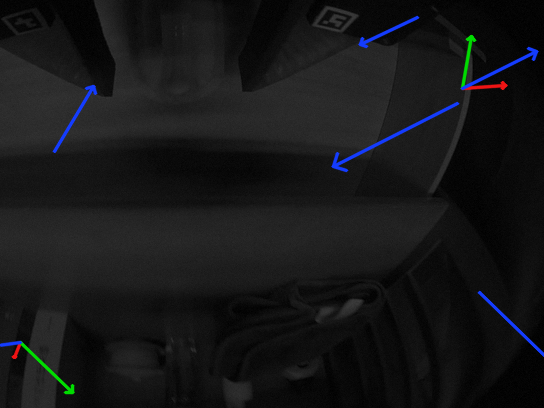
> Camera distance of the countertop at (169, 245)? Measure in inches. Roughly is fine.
Estimated at 7 in.
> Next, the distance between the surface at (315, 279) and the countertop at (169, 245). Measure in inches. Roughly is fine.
Just about 6 in.
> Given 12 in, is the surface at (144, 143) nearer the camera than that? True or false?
true
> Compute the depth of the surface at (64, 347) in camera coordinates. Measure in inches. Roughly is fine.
Looks like 8 in.
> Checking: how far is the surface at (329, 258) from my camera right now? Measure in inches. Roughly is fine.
10 in, roughly.
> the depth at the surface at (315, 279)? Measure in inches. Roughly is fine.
Maybe 11 in.
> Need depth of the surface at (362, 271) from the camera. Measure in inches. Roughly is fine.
Close to 12 in.
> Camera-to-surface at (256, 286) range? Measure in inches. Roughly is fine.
10 in.
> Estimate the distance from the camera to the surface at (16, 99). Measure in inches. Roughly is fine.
The surface at (16, 99) sits about 6 in away.
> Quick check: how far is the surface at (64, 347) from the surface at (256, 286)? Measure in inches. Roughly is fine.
9 in or so.
